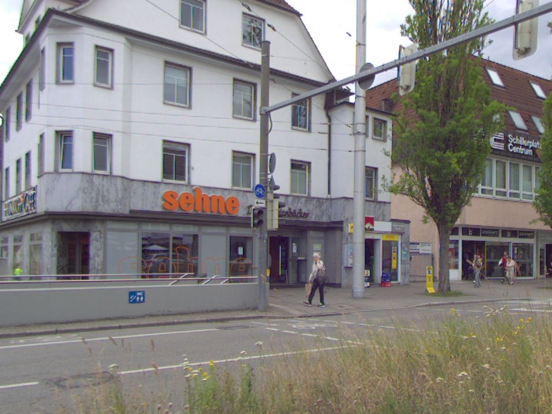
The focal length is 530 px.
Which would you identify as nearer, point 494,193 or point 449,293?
point 449,293

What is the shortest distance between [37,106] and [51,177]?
17.2ft

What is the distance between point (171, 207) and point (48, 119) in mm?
5080

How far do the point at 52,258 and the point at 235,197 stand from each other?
7.22 m

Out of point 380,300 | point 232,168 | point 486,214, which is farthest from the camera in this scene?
point 486,214

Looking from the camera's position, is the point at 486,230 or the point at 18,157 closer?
the point at 18,157

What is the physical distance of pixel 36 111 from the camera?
2305cm

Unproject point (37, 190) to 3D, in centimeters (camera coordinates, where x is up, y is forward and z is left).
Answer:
(51, 1986, 831)

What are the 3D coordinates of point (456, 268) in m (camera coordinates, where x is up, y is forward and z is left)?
(-3.36, 29.60, -10.49)

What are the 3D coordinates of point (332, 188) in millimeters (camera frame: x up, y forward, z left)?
(826, 25410, -2754)

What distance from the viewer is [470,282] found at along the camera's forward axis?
2559 cm

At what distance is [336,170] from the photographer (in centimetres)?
2521

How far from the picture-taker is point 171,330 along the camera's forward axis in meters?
11.0

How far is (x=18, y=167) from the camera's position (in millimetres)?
26115

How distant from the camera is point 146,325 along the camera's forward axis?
1239 centimetres

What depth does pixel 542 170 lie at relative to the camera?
26.0m

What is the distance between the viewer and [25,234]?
23.6 meters

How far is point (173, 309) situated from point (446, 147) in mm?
12939

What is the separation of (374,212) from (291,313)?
1232 cm

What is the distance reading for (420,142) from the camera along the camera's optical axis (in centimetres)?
2094

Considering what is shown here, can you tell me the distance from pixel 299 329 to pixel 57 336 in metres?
4.63

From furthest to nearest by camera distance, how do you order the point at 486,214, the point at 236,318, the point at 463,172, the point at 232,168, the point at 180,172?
1. the point at 486,214
2. the point at 180,172
3. the point at 232,168
4. the point at 463,172
5. the point at 236,318

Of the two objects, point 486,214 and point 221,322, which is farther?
point 486,214
